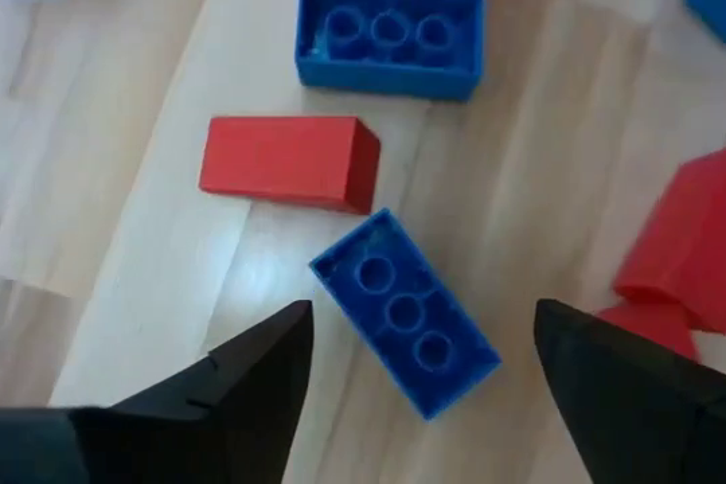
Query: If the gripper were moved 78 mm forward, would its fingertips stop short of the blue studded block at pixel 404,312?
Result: nope
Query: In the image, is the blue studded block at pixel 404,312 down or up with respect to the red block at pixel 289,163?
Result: down
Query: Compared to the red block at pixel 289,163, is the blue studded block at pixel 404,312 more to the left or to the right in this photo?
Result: right
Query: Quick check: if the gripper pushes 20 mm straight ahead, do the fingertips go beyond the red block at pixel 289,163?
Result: nope
